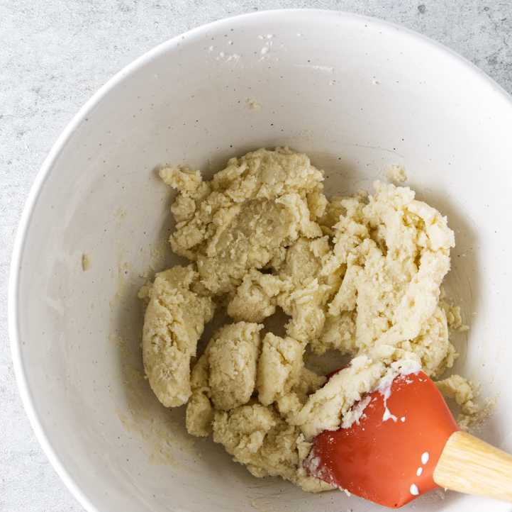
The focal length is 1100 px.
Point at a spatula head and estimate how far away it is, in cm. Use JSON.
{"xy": [387, 443], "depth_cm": 41.9}
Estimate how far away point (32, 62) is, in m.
0.474
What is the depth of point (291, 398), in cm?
44.2
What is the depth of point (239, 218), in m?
0.454
